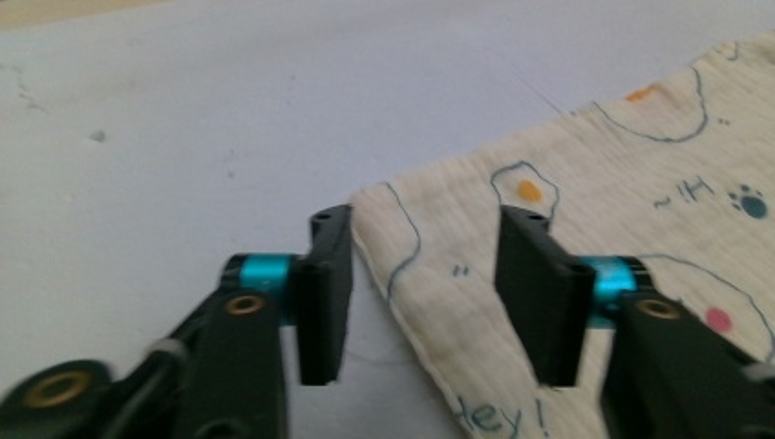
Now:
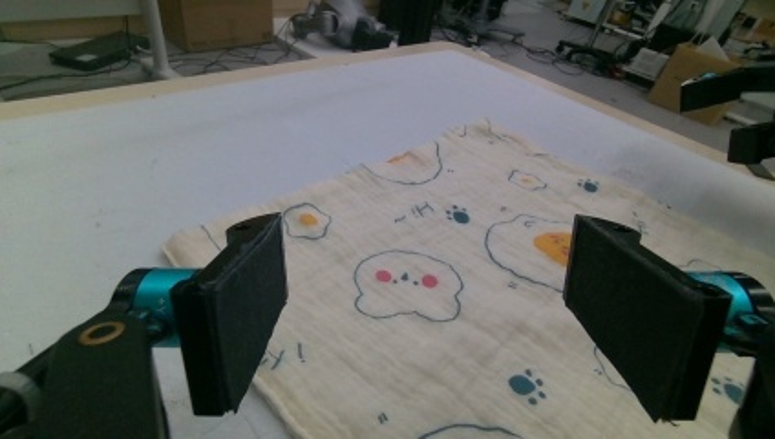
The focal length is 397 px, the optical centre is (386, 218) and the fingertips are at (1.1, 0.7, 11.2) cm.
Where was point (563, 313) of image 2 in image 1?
out of view
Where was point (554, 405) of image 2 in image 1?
out of view
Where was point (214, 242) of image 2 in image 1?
[405, 210]
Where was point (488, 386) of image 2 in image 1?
out of view
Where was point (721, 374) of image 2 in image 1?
out of view
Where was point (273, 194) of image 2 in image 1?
[472, 142]
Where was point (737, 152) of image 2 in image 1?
out of view
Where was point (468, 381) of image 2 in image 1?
out of view
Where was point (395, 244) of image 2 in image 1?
[660, 244]
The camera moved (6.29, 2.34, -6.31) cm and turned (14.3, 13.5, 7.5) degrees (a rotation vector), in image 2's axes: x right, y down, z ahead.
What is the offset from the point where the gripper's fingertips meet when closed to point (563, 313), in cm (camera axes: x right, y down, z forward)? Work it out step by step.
Same point in image 1: out of view, so can't triangulate
Estimated depth ≈ 20.2 cm
Right of the camera = (x − centre x) × depth ÷ focal length = (563 − 386) × 20.2 ÷ 397 = 9.0 cm
Down from the camera = (y − centre y) × depth ÷ focal length = (313 − 218) × 20.2 ÷ 397 = 4.8 cm
From the fingertips = (right, down, depth) − fingertips = (9.0, 4.8, 20.2) − (1.1, 0.7, 11.2) = (7.9, 4.1, 9.0) cm
Between the fingers? no
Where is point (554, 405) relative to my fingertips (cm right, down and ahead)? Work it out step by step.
Same point in image 1: out of view, so can't triangulate
Estimated depth ≈ 16.2 cm
Right of the camera = (x − centre x) × depth ÷ focal length = (554 − 386) × 16.2 ÷ 397 = 6.9 cm
Down from the camera = (y − centre y) × depth ÷ focal length = (405 − 218) × 16.2 ÷ 397 = 7.6 cm
From the fingertips = (right, down, depth) − fingertips = (6.9, 7.6, 16.2) − (1.1, 0.7, 11.2) = (5.8, 6.9, 5.0) cm
Between the fingers? no
